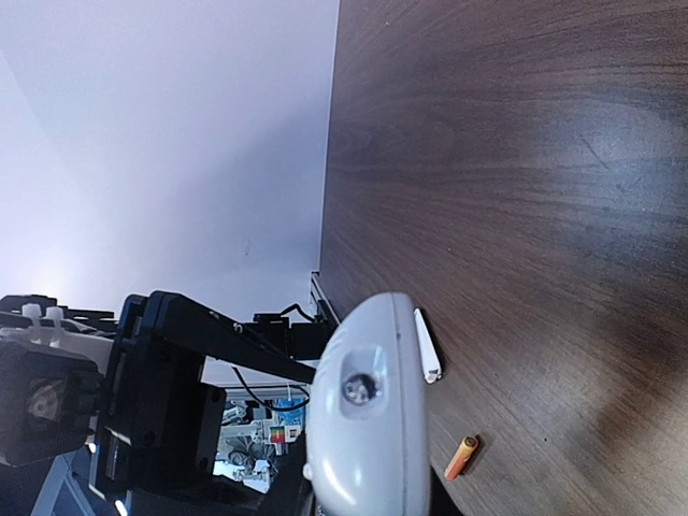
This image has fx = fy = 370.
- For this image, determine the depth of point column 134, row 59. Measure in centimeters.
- Its depth is about 55.2 cm.
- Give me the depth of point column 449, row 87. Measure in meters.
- About 0.244 m from the camera.
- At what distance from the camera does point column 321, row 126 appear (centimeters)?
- Depth: 66.8 cm.
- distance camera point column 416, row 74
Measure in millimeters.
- It's 295 mm away.
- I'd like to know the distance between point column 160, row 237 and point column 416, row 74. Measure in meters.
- Just about 0.585 m.
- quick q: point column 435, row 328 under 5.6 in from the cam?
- Nope
